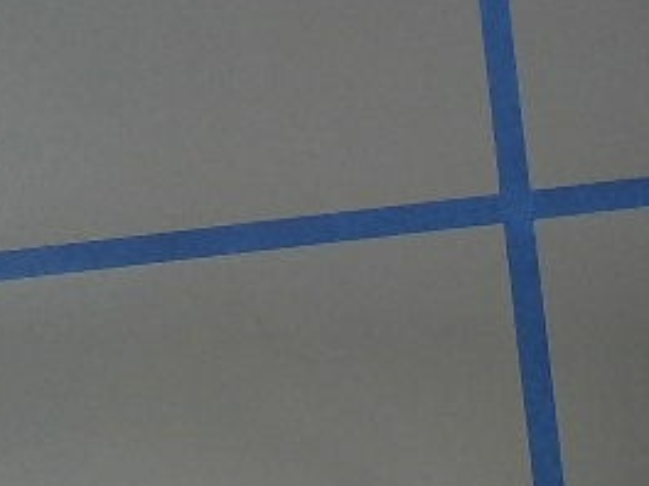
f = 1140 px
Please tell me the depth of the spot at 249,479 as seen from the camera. 36.6 centimetres
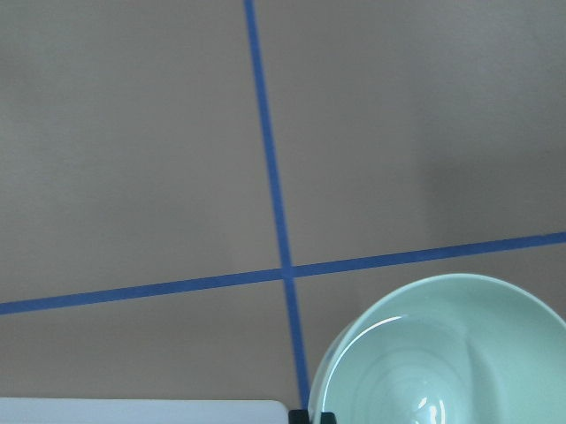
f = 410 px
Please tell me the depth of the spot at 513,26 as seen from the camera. 34.3 centimetres
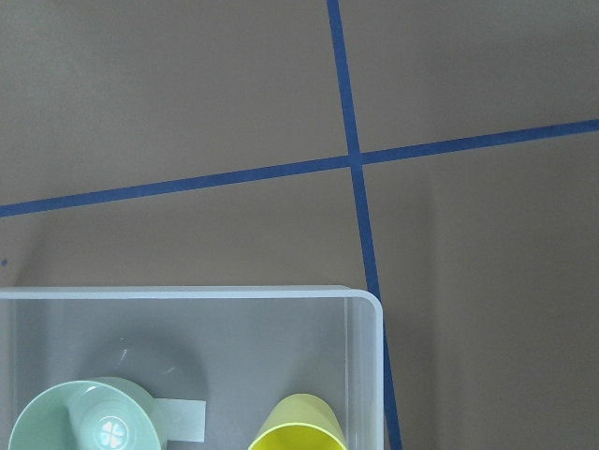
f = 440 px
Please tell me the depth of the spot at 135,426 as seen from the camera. 36.4 centimetres
